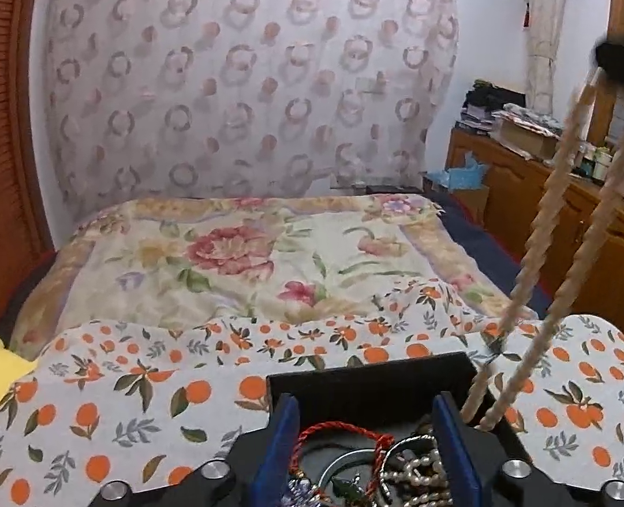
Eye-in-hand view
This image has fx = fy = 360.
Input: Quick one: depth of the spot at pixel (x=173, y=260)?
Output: 0.956 m
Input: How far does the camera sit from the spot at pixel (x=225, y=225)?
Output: 1.156 m
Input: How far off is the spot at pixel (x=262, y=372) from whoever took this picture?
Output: 0.265 m
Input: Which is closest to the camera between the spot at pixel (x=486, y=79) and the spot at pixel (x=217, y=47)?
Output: The spot at pixel (x=217, y=47)
